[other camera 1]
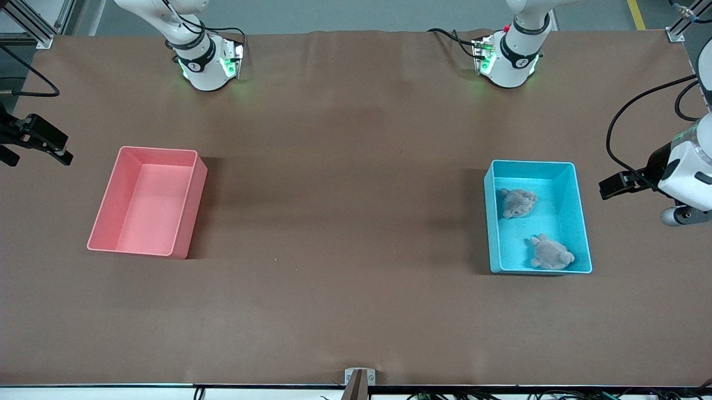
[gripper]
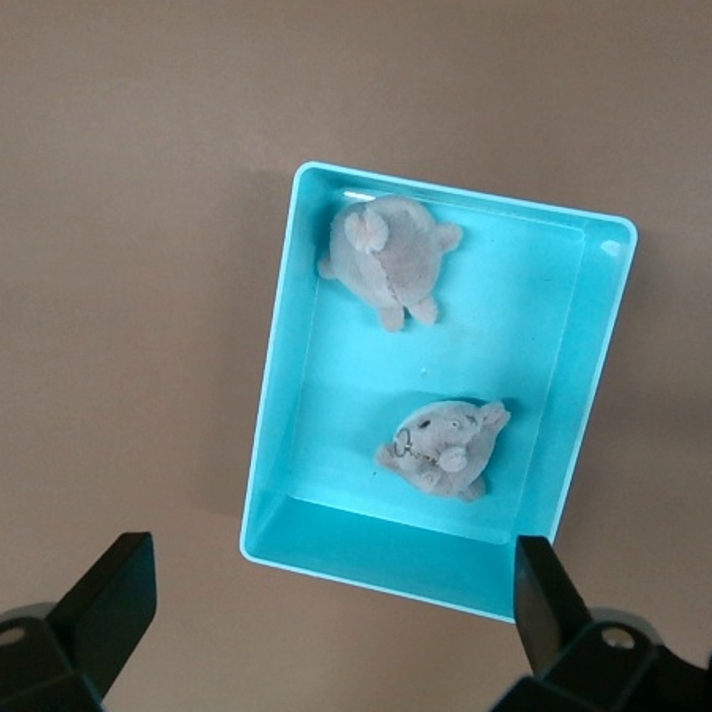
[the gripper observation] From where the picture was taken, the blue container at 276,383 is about 49 cm away.
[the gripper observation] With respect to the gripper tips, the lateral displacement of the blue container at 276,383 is 7 cm left.
